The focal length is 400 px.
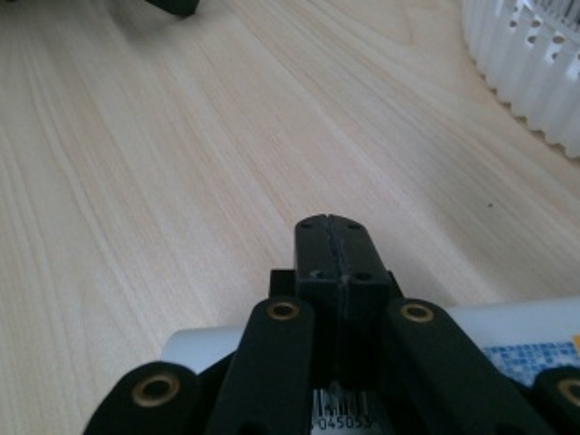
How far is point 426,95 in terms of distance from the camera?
15.6 centimetres

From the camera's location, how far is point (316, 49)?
0.582 feet

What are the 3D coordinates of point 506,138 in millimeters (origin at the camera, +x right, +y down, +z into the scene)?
(78, -28, 142)

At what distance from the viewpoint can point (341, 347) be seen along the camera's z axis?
76 millimetres

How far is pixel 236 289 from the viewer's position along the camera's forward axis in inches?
5.46

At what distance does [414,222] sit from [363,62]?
7.6 centimetres

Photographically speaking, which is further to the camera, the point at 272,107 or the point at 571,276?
the point at 272,107

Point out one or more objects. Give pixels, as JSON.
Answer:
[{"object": "packet", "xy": [557, 341]}]

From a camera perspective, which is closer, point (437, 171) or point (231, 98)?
point (437, 171)

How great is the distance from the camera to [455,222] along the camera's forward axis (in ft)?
0.44

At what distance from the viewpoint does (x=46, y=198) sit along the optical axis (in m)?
0.17

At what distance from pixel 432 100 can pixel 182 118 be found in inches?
4.19

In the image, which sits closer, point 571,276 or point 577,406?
point 577,406

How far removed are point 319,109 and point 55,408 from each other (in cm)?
14.7

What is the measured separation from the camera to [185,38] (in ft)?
0.65

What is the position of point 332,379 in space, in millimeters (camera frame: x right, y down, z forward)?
(8, 32, 77)

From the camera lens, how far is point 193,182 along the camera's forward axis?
16.1 cm

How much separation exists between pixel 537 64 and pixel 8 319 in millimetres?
205
